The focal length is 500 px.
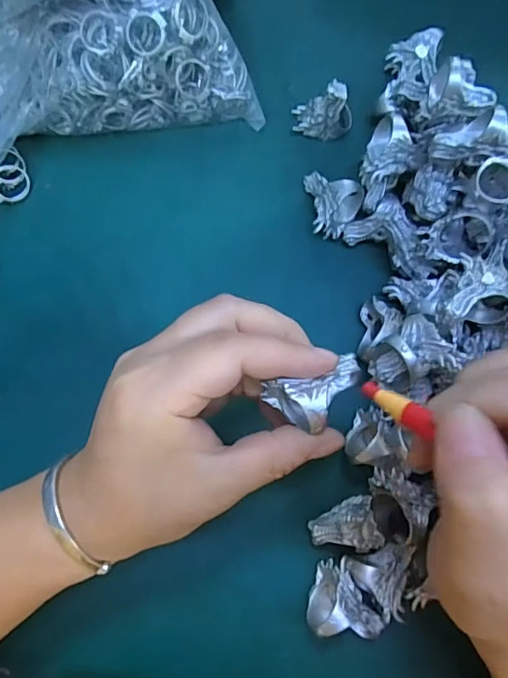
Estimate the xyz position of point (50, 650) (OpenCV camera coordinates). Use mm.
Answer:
(-102, 157, 249)

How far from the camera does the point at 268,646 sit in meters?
0.245

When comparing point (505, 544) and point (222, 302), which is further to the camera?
point (222, 302)

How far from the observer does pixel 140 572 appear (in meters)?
0.243

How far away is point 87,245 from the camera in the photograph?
297 millimetres

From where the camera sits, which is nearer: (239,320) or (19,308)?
(239,320)

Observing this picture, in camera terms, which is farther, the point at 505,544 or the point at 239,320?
the point at 239,320

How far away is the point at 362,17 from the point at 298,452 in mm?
297

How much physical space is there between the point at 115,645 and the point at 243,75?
0.321m

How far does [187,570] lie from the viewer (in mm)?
249

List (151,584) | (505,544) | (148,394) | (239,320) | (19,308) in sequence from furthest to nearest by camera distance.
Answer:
(19,308), (151,584), (239,320), (148,394), (505,544)

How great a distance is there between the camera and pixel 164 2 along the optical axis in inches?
10.11

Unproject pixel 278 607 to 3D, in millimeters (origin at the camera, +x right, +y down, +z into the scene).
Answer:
(12, 135, 249)

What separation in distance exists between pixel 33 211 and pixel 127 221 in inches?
2.42

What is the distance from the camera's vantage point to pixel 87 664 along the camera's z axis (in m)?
0.250

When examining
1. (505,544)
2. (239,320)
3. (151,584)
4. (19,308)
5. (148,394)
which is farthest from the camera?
(19,308)

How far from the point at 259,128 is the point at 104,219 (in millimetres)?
113

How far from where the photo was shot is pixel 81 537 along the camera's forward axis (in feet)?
0.632

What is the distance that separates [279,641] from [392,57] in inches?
13.37

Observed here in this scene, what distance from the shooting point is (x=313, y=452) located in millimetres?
197

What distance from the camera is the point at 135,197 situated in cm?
29.8

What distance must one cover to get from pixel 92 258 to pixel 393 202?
178 millimetres

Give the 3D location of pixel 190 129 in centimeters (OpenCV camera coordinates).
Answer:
(-4.1, -13.5, 31.8)
